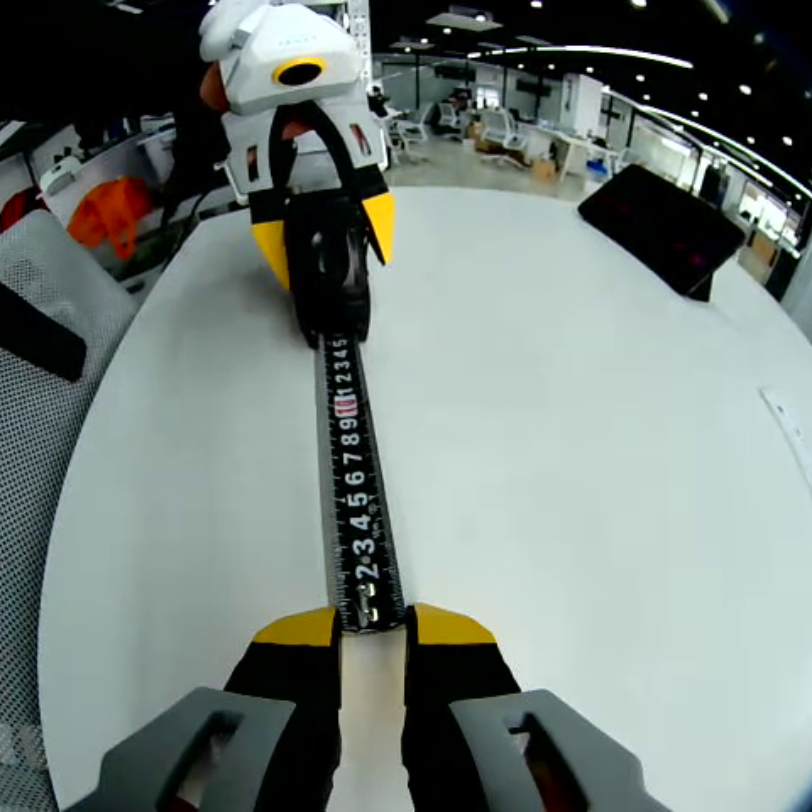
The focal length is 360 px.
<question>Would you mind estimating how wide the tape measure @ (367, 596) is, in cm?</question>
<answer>2.7</answer>
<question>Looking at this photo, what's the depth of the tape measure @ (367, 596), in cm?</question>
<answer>11.7</answer>
